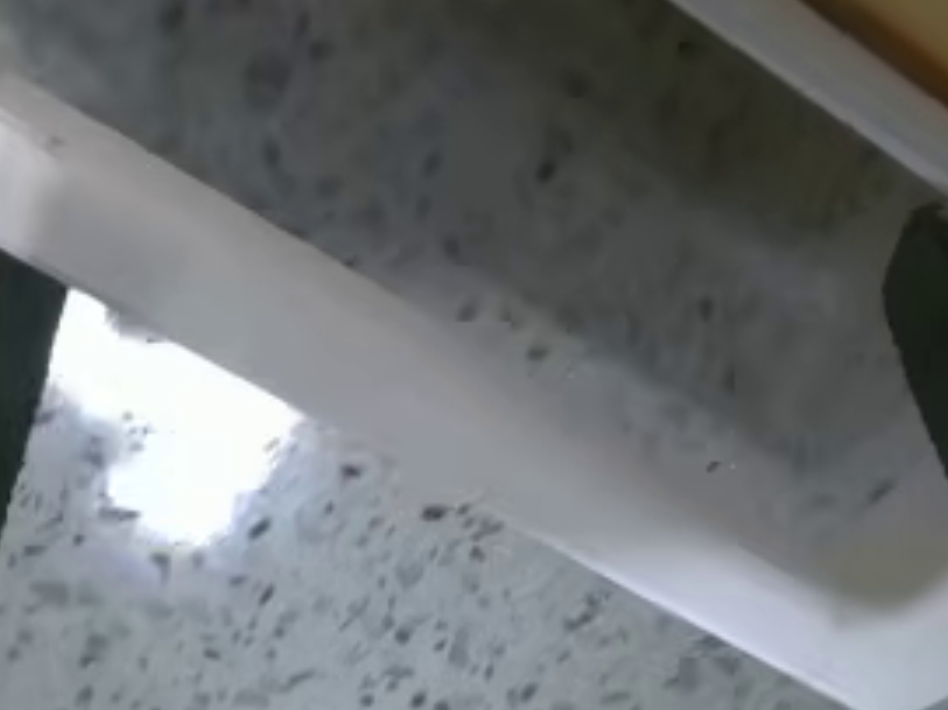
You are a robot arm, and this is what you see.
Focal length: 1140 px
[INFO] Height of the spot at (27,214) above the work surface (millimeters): 36
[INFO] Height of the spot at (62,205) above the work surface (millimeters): 36
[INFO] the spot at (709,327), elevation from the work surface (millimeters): 0
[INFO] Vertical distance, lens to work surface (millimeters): 140
